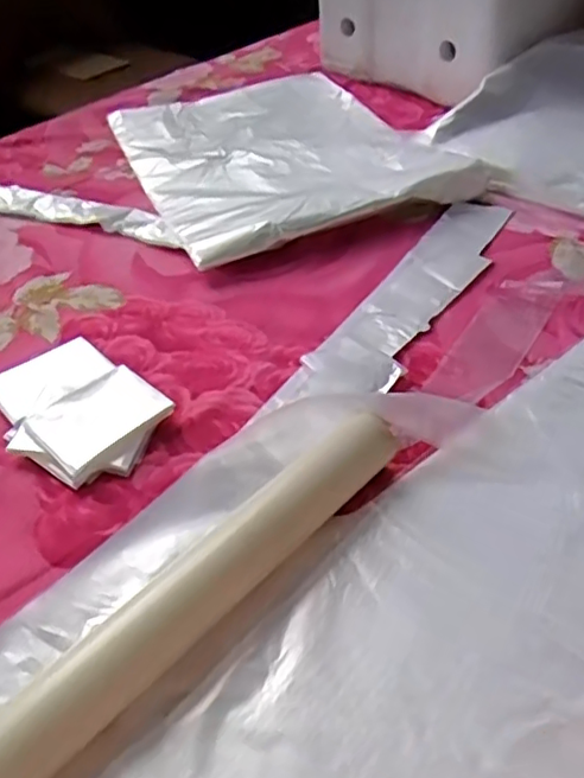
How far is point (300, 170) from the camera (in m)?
0.777
